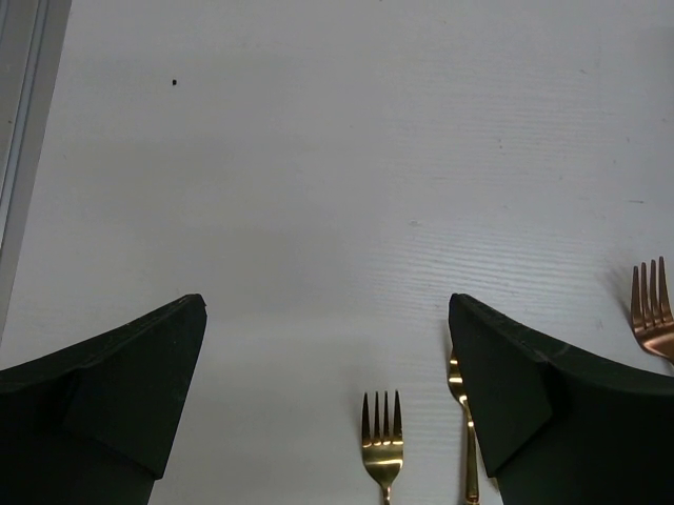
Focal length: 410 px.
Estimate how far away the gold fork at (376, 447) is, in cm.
23.6
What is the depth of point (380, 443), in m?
0.236
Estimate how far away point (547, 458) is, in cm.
8.1
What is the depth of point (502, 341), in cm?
10.1
